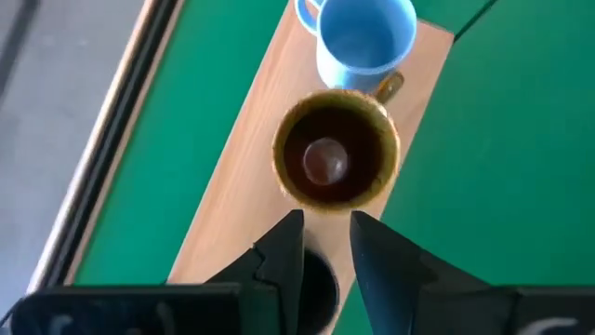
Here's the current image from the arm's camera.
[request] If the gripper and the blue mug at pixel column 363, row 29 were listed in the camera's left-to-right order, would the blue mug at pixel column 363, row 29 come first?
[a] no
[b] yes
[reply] [a] no
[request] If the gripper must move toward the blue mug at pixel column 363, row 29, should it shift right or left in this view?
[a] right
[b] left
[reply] [a] right
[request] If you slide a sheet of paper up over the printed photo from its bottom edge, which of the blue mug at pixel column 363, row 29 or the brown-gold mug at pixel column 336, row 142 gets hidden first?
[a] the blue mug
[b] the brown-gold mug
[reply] [b] the brown-gold mug
